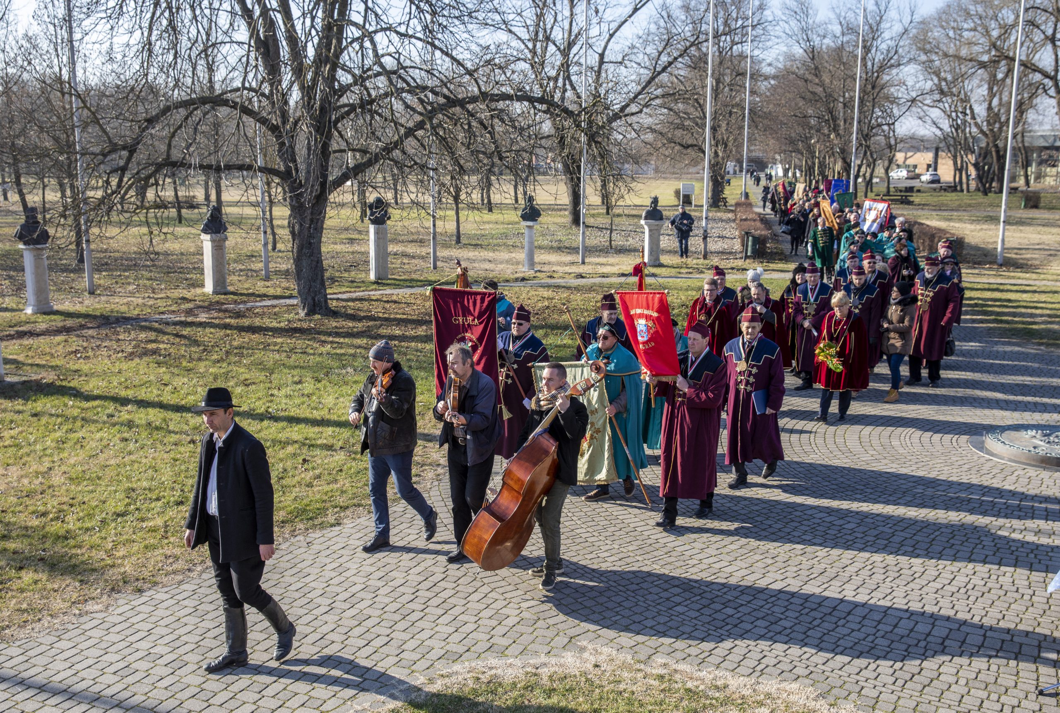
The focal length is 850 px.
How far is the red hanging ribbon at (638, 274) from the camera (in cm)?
1036.7
